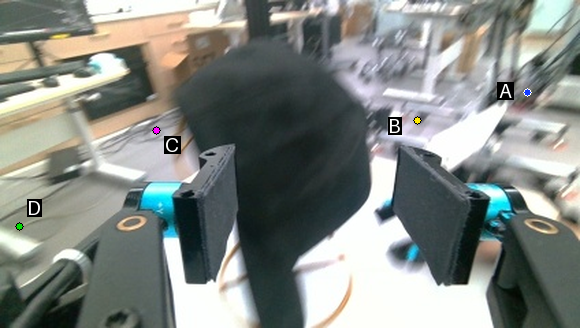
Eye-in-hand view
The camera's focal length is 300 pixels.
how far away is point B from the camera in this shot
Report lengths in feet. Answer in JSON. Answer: {"answer_ft": 7}
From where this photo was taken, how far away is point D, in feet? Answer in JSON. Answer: {"answer_ft": 5}
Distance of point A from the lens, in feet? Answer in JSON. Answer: {"answer_ft": 8}
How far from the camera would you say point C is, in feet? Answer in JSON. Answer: {"answer_ft": 8}
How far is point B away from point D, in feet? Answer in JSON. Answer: {"answer_ft": 8}
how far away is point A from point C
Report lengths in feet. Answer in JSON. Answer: {"answer_ft": 10}
